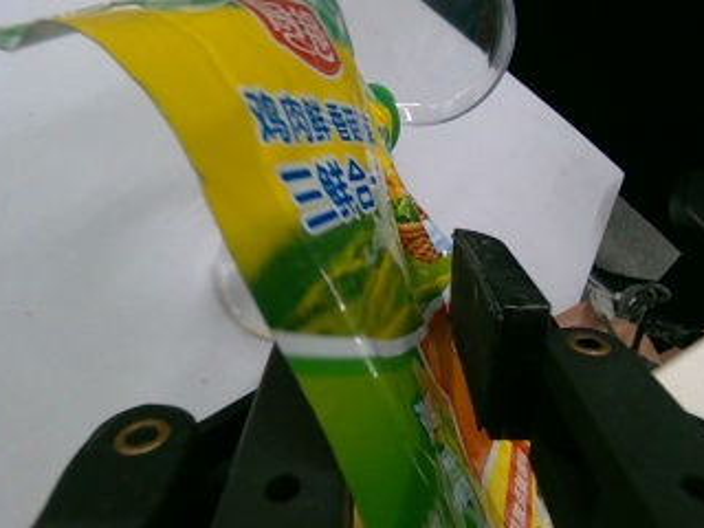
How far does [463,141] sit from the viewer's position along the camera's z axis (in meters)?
0.403

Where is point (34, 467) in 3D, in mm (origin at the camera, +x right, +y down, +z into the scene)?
(-136, 87, 209)

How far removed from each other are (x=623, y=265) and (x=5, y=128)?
1557 mm

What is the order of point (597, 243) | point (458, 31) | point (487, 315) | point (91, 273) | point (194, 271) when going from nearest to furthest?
1. point (487, 315)
2. point (458, 31)
3. point (91, 273)
4. point (194, 271)
5. point (597, 243)

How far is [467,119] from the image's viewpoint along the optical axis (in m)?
0.417

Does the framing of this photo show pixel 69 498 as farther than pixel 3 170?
No

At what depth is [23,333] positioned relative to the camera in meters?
0.229

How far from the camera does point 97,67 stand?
0.305m

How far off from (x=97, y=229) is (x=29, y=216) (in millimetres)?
32

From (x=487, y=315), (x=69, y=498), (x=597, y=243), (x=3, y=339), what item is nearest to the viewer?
(x=69, y=498)

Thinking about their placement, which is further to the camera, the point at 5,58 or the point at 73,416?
the point at 5,58

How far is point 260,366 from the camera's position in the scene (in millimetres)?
263

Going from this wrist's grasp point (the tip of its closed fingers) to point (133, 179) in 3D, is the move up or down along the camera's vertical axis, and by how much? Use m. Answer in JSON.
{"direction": "up", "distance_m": 0.051}

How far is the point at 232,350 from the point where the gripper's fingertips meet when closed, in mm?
175

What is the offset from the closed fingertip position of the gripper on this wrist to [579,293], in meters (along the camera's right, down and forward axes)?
(0.170, 0.022, 0.268)

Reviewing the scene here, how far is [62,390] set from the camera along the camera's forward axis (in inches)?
8.84

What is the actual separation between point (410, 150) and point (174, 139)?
0.568 ft

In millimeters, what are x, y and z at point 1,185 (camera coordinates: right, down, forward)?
(-182, -41, 253)

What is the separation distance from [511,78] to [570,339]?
0.459 metres

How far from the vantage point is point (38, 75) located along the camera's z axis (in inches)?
11.31

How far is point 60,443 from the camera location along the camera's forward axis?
0.216 metres

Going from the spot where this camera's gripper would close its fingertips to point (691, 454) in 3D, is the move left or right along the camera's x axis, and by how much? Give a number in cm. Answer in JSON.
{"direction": "right", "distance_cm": 2.4}

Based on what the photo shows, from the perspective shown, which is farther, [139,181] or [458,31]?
[139,181]

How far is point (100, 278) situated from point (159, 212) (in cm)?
5.0

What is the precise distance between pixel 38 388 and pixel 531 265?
326 millimetres

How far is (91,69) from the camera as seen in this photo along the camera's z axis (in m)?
0.302

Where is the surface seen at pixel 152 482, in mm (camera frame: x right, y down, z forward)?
(-22, 25, 54)
